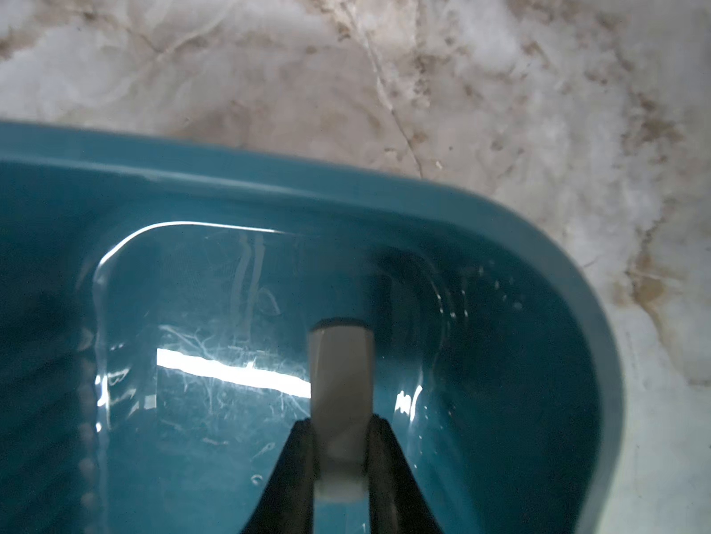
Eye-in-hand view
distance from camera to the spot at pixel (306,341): 12 cm
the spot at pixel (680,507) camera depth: 16 cm
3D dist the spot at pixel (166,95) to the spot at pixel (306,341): 10 cm
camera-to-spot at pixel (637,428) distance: 15 cm
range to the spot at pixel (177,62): 10 cm
